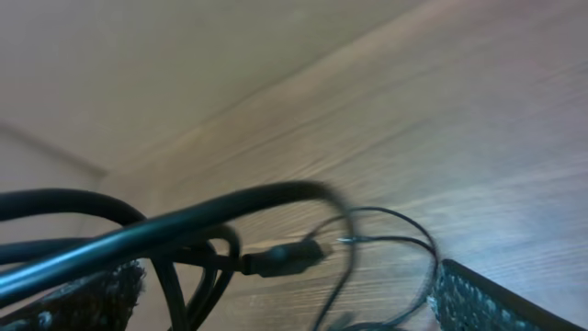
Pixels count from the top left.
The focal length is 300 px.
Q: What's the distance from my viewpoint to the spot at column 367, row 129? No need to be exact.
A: 48 cm
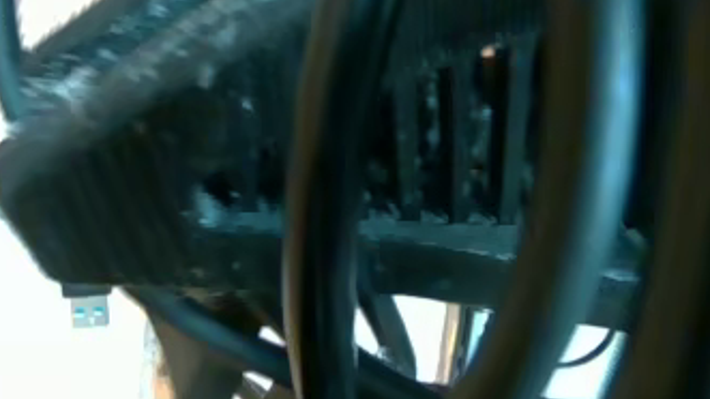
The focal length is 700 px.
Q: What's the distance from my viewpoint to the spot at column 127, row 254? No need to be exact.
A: 6 cm
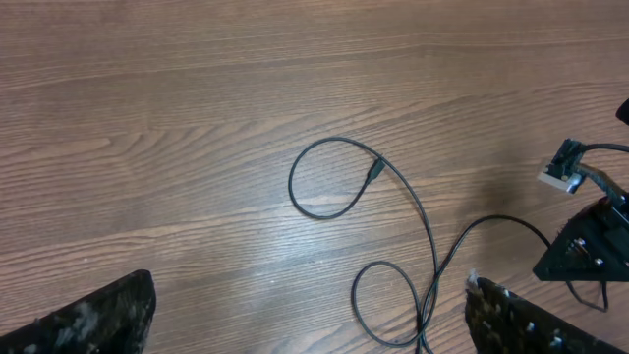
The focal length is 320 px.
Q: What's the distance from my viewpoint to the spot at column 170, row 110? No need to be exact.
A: 43 cm
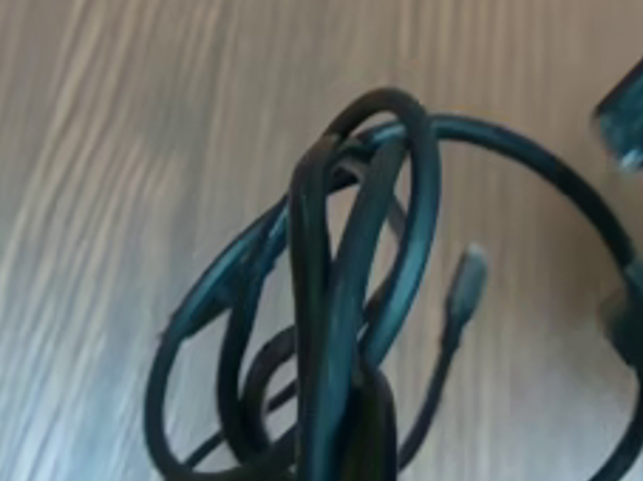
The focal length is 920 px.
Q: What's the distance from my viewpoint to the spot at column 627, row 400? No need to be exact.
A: 45 cm
